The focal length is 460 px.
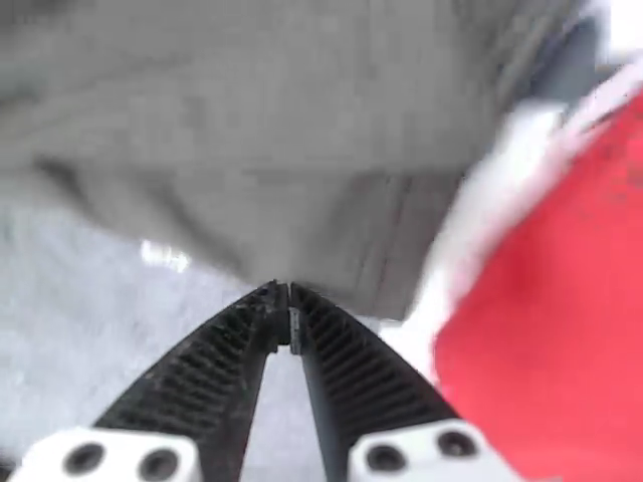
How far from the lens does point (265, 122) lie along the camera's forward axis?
127mm

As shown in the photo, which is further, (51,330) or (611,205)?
(51,330)

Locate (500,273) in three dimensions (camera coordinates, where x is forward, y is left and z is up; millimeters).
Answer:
(122, -49, -10)

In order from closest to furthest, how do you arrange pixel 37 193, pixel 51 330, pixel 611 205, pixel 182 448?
1. pixel 182 448
2. pixel 611 205
3. pixel 37 193
4. pixel 51 330

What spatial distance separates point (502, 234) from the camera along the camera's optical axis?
0.408 ft

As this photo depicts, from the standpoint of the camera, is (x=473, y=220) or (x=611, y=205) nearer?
(x=611, y=205)

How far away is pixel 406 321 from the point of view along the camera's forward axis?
0.476ft

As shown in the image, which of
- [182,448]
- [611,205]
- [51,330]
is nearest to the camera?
[182,448]

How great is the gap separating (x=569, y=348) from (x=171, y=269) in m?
0.132

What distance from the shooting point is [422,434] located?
0.078 metres

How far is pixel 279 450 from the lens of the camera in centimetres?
23.5

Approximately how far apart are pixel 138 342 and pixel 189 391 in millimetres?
121

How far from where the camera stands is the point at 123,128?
13.2 cm

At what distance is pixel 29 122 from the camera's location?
0.138m

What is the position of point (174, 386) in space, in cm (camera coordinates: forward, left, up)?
(9.1, 2.8, -3.0)

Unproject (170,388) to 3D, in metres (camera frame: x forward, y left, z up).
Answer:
(0.090, 0.029, -0.030)

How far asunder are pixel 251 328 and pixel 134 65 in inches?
3.05

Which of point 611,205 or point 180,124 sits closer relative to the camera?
point 611,205

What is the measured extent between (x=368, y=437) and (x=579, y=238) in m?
0.067

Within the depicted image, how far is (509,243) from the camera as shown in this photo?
0.400 feet

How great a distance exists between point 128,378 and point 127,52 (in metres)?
0.151

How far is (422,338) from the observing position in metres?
0.144

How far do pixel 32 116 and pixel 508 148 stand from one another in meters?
0.136
